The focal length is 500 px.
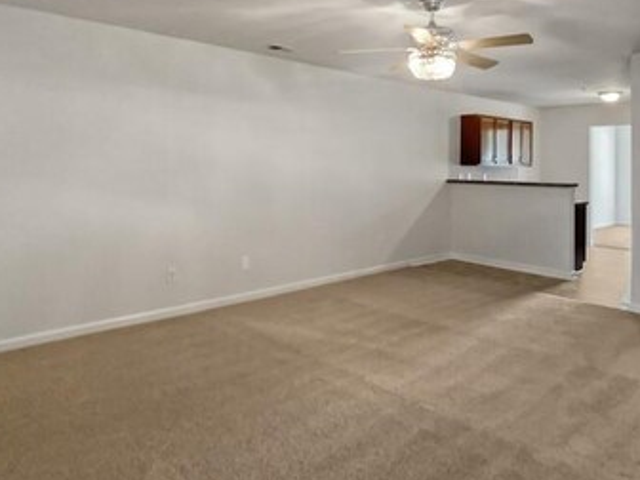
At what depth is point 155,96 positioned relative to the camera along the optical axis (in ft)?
14.8

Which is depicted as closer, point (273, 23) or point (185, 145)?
point (273, 23)

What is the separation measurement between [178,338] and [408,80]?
166 inches

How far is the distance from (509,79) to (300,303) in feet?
12.6

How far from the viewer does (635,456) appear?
2.48m

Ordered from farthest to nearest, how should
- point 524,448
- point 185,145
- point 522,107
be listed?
point 522,107 > point 185,145 > point 524,448

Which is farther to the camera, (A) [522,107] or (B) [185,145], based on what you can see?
(A) [522,107]

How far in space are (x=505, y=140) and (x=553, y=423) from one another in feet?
19.3

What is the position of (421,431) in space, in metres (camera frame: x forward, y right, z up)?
(2.80, 0.56, -0.97)

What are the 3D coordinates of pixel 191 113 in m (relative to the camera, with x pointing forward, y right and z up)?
(4.75, -1.19, 1.24)

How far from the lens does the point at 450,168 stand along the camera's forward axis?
7325 millimetres

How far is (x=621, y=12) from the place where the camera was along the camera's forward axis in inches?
124

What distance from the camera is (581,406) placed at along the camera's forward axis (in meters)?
2.97

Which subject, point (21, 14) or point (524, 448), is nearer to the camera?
point (524, 448)

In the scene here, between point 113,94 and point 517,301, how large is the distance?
4274 mm

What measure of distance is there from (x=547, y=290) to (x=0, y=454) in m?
4.88

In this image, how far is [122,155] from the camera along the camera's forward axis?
14.5 ft

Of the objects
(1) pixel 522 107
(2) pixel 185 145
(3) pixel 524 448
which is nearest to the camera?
(3) pixel 524 448

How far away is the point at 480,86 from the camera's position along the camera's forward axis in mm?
6634

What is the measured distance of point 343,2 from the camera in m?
3.24

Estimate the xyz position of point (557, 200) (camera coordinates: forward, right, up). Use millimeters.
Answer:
(5944, 2979, 515)

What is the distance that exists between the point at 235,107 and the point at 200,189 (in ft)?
2.93

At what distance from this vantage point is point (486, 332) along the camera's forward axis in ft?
13.9
